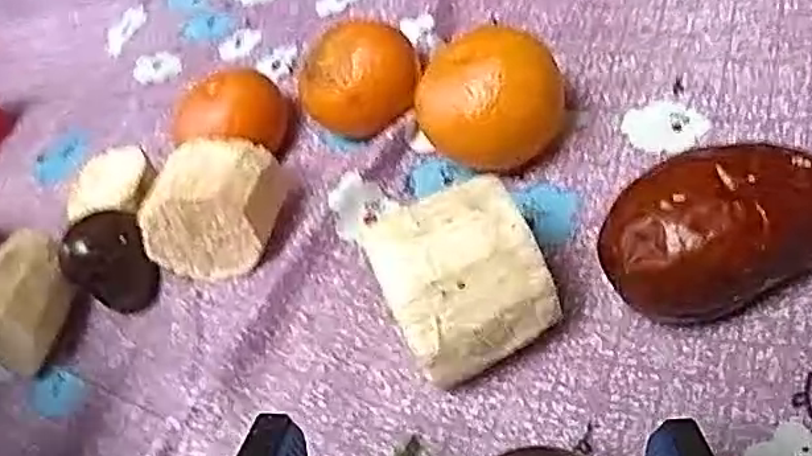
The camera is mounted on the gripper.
The orange located at (494, 83) is how far from the camera (centimetres)? Reply in plain English.
The orange located at (494, 83) sits 18.2 centimeters from the camera.

From this photo, how wide is the orange located at (494, 83) (centimetres)? Reply in plain English.
The width across the orange located at (494, 83) works out to 3.4 centimeters.

